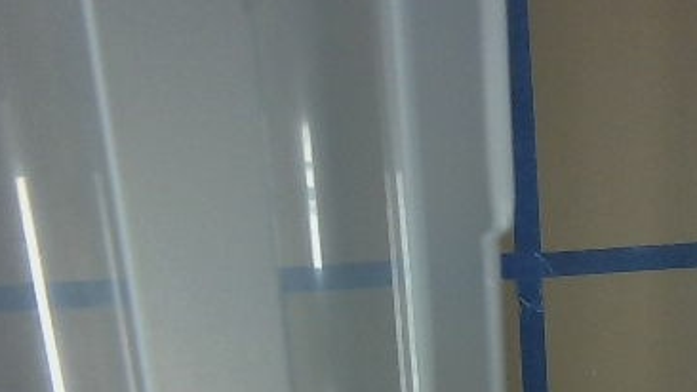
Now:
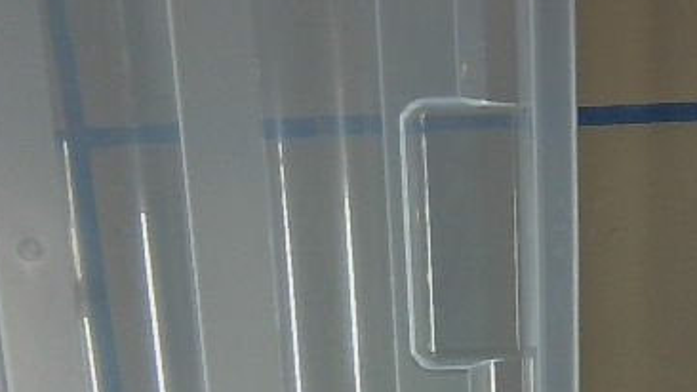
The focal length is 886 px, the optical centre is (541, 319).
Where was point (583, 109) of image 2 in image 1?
[575, 251]
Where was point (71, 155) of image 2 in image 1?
out of view
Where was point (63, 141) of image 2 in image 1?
out of view
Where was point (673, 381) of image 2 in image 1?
out of view
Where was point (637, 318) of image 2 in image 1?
out of view
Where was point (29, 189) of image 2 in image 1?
out of view
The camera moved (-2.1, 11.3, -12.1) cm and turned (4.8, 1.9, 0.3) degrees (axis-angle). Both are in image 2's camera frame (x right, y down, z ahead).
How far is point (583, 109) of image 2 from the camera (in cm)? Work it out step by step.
Match in image 1: (575, 251)
Lens distortion: small
Corrected for the turn = (575, 251) rotated by (-4.8, -1.9, -0.3) degrees = (545, 325)
Shift in y = 325 - 109 = 216 px
Pixels from centre = 325 - 319 = 6 px
Depth = (focal length · move down - pixels from centre · move ahead) / shift = (886 · 11.3 - 6 · (-12.1)) / 216 = (10011.8 - (-72.6)) / 216 = 10084.4 / 216 = 46.7 cm
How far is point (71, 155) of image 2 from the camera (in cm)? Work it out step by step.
Match in image 1: out of view, so can't triangulate
Depth by eye ≈ 44.1 cm
